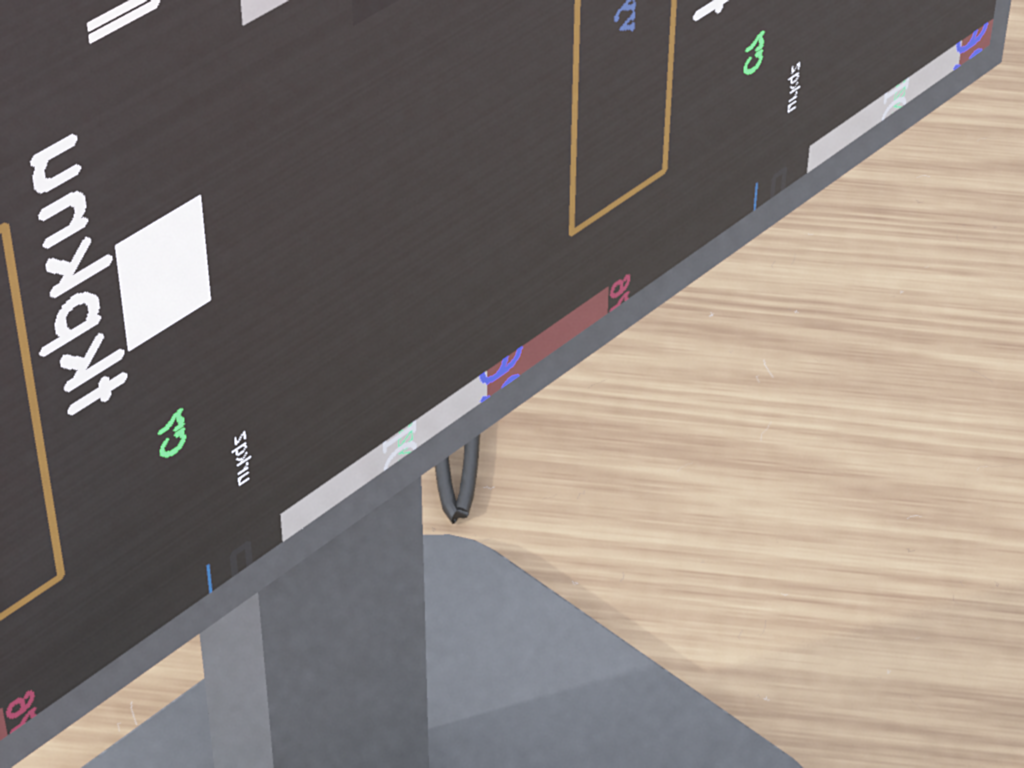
Estimate how far from the lens point x=453, y=681 is.
Answer:
Point x=453, y=681 sits about 77.6 cm away.
How much extra depth does point x=733, y=615 have over point x=188, y=107?
Answer:
Close to 29.7 cm.
Point x=379, y=269 or point x=791, y=544, which one's closer?
Answer:
Point x=379, y=269 is closer to the camera.
Give an estimate of the distance between point x=346, y=584 and point x=791, y=544.
Answer:
That's roughly 21.6 cm.
Between point x=453, y=681 and point x=733, y=615, what's the distance?
Answer:
I'd say 9.3 cm.
